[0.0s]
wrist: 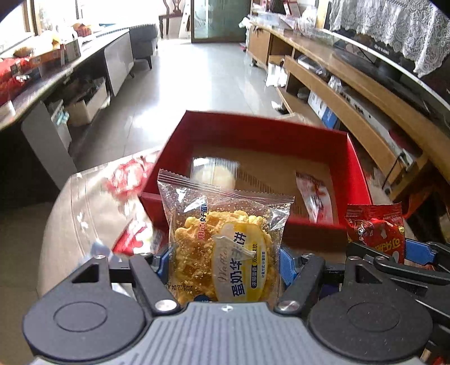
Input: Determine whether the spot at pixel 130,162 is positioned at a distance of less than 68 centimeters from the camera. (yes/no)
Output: Yes
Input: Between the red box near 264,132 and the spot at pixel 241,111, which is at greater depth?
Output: The spot at pixel 241,111
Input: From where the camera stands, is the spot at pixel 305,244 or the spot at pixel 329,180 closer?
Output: The spot at pixel 305,244
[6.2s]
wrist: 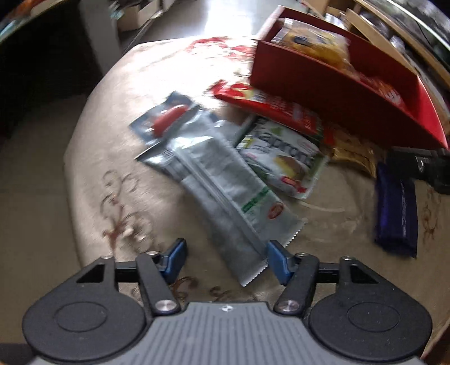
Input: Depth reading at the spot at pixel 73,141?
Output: Around 19.1 centimeters
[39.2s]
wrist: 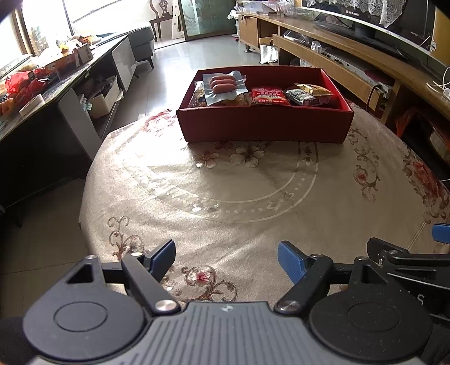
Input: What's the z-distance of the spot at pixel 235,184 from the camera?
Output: Around 29.0 centimeters
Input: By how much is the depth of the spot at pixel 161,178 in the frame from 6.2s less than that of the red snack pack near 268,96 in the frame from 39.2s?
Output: 13.0 centimeters
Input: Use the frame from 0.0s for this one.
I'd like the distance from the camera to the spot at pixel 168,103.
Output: Around 99.3 centimeters
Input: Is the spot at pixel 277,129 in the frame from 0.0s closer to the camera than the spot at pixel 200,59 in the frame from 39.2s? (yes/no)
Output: Yes
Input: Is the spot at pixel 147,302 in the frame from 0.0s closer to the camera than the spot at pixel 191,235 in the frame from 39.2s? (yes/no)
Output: Yes
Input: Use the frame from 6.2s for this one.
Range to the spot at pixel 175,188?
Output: Around 17.4 centimeters
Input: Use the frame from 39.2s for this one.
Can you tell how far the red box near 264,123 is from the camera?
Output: Around 30.1 centimeters
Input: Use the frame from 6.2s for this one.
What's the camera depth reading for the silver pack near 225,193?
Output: Around 14.8 centimeters
